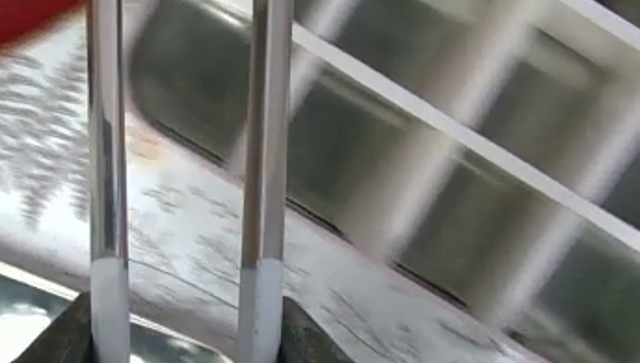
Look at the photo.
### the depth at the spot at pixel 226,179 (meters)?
About 0.274 meters.

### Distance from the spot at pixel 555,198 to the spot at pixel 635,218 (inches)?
About 2.6 inches.

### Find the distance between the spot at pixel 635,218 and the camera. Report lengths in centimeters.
About 29.0 centimeters.

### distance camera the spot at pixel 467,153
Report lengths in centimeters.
About 23.6 centimeters.

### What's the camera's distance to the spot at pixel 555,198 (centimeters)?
About 23.8 centimeters.

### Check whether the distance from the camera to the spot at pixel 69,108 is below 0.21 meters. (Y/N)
N.

